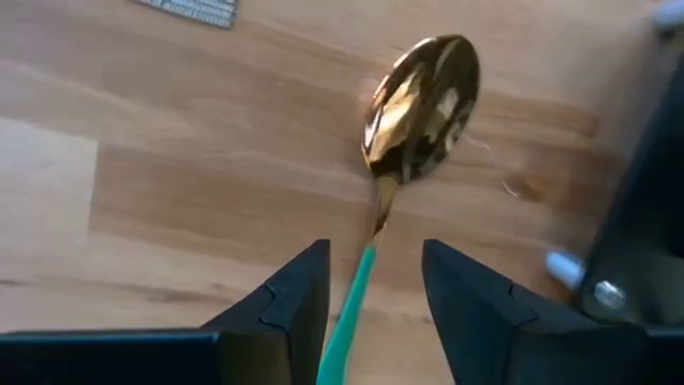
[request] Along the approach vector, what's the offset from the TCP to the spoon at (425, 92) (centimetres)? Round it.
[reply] Roughly 2 centimeters.
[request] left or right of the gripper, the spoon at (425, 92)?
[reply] Right.
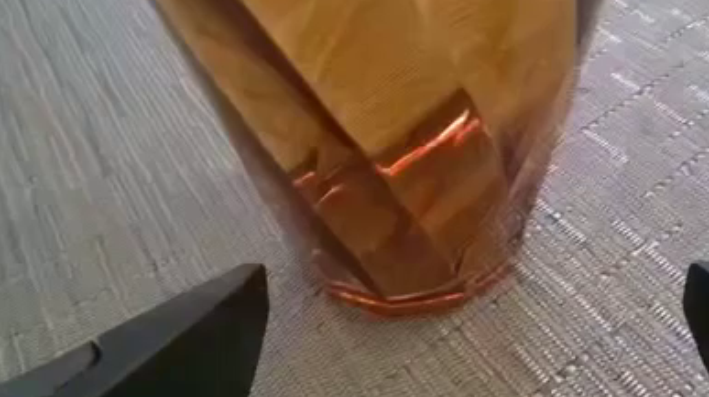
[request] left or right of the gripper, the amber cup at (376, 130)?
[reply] Left.
